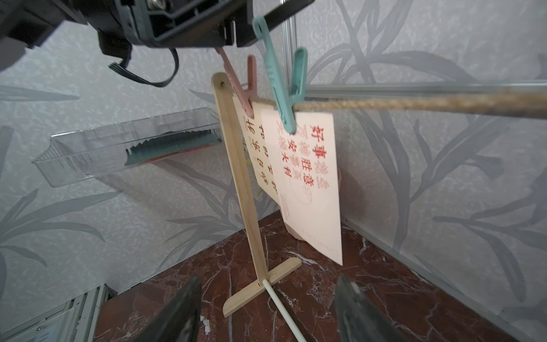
| the teal clothespeg seen at 285,101 left or right of hand | right |
| remaining stroke from fingertips to the pink clothespeg seen at 244,94 (cm) | 15.8 |
| the pink clothespeg seen at 244,94 side relative to gripper (left/right) | left |
